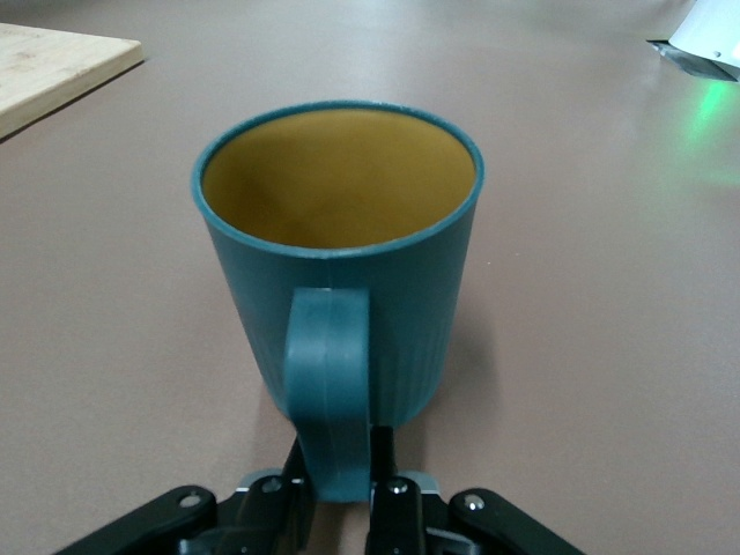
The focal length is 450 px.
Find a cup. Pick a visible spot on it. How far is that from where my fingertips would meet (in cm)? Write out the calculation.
Where the fingertips would meet: at (345, 451), depth ≈ 16.4 cm
Cup: at (338, 202), depth ≈ 16.3 cm
Ahead = object depth - fingertip depth = 16.3 - 16.4 = -0.1 cm
Right of the fingertips ≈ -0.2 cm
Down from the fingertips ≈ -9.1 cm
Total distance = sqrt(ahead^2 + right^2 + down^2) = sqrt((-0.1)^2 + (-0.2)^2 + (-9.1)^2) = 9.1 cm
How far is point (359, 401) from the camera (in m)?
0.093
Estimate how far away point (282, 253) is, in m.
0.098
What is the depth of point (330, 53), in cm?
51.0
